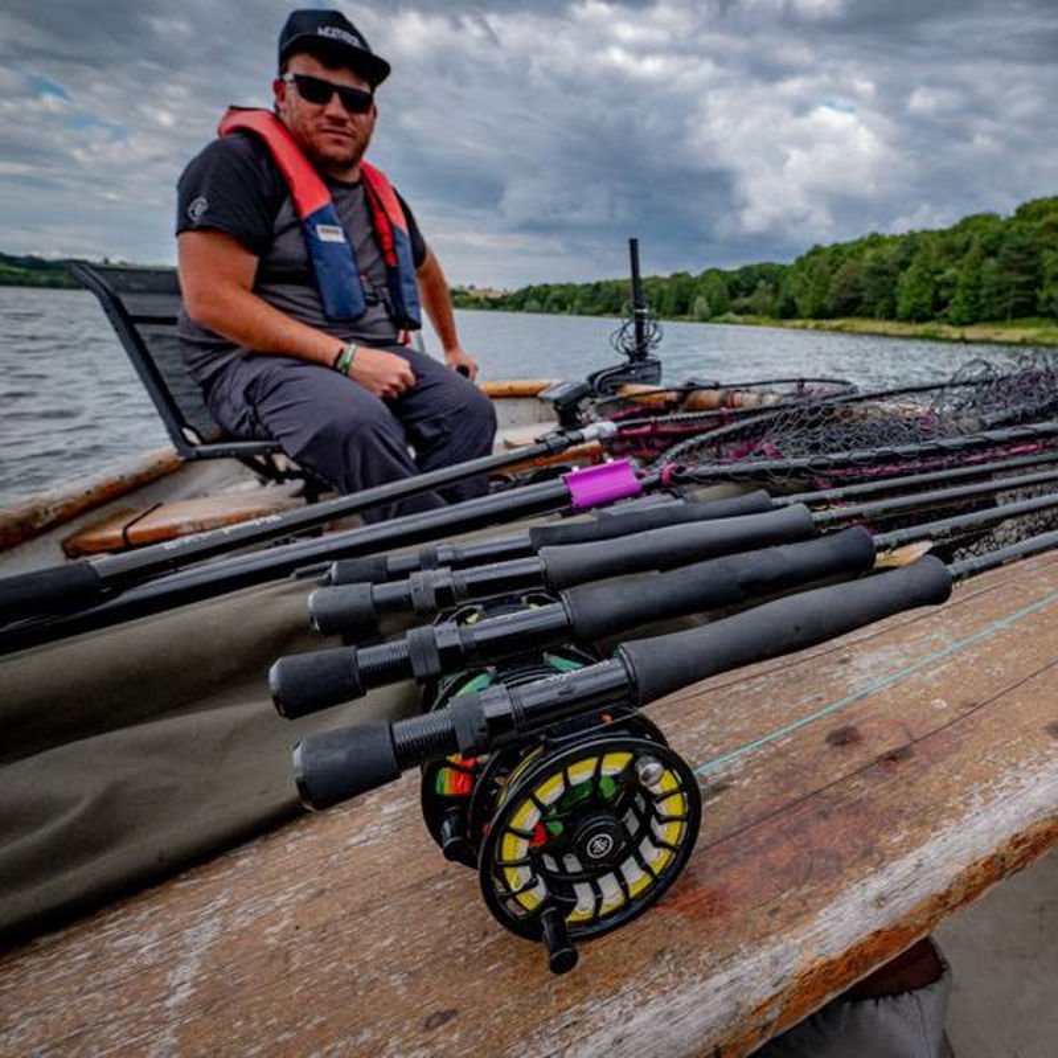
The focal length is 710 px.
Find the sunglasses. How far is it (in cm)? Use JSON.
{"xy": [327, 91], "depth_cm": 134.4}
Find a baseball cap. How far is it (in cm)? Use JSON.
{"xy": [331, 42], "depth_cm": 129.8}
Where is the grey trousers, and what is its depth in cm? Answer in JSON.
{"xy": [359, 422], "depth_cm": 119.7}
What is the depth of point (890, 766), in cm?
64.4
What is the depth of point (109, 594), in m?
0.754
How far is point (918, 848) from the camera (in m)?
0.573
